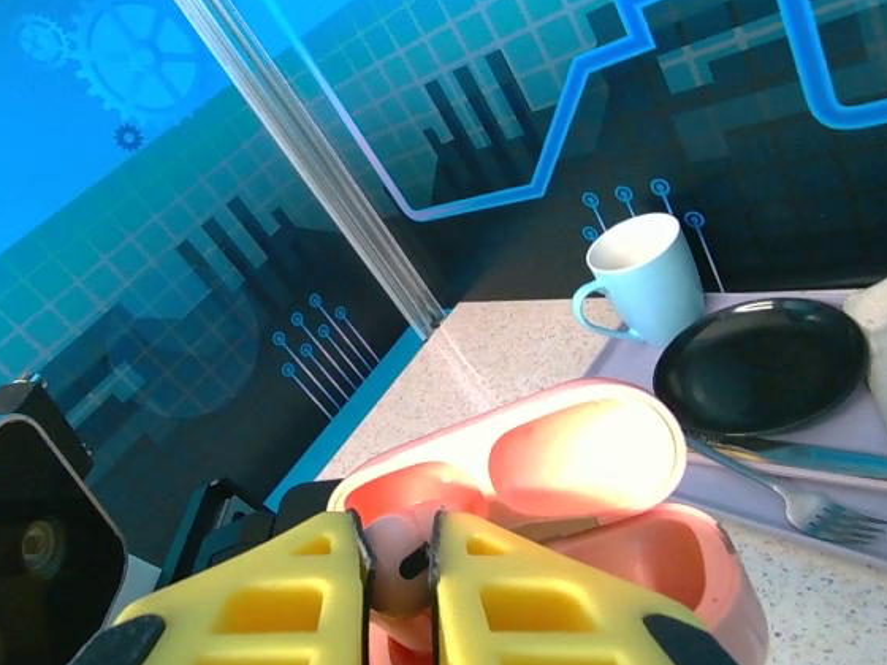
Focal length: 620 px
Tell me how the hand must move, in its own frame, to be at the hinged-open pink charging case at x=577, y=463. No need to be exact.
Right 28mm; up 9mm; forward 9mm.
Is the fork right of the gripper or left of it?
Right.
Say the depth of the tray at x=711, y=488. No need to be exact.
438mm.
Relative to my fingertips, how far to the side is the tray? No need to be exact.
Right 225mm.
If the end effector travels 92mm straight along where it's pointed, does it stop short of the fork?
Yes.
